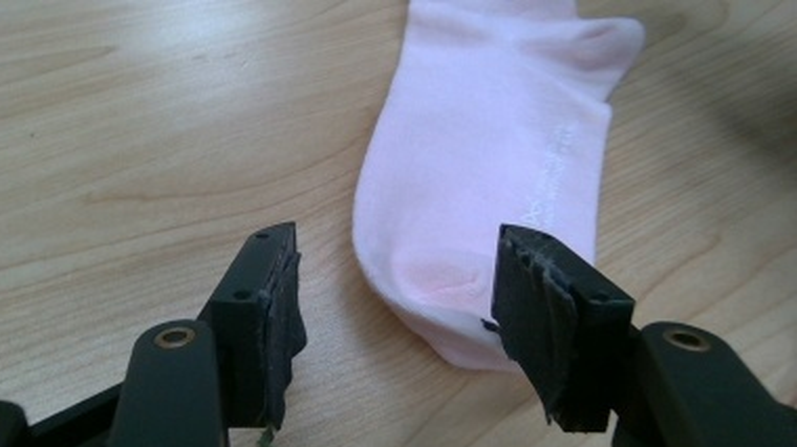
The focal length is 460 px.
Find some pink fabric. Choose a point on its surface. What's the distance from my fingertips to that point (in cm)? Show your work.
Where the fingertips would meet: pixel (391, 282), depth ≈ 11.4 cm
Pink fabric: pixel (483, 160), depth ≈ 15.9 cm
Ahead = object depth − fingertip depth = 15.9 − 11.4 = 4.5 cm
Right of the fingertips ≈ 3.6 cm
Down from the fingertips ≈ -4.0 cm
Straight-line distance = √(ahead² + right² + down²) = √(4.5² + 3.6² + (-4.0)²) = 7.0 cm
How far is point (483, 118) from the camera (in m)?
0.17
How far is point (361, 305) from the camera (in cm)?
13.1
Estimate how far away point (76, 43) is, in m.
0.16
